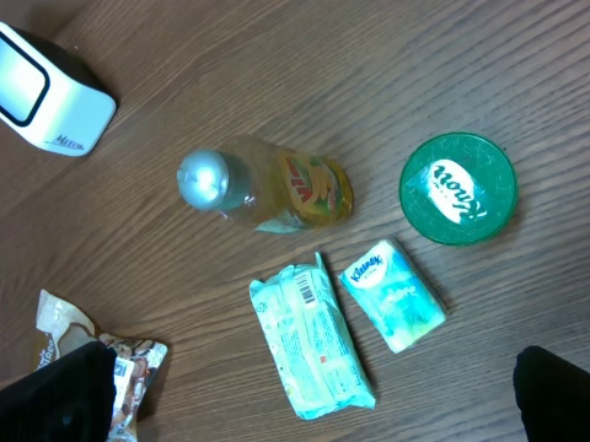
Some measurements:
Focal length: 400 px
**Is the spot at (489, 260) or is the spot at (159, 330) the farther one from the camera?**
The more distant is the spot at (159, 330).

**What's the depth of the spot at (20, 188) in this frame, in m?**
Its depth is about 0.559 meters.

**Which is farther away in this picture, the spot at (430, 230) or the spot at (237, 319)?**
I think the spot at (237, 319).

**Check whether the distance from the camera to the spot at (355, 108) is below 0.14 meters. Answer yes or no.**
no

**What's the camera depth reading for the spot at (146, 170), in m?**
I'd say 0.448 meters.

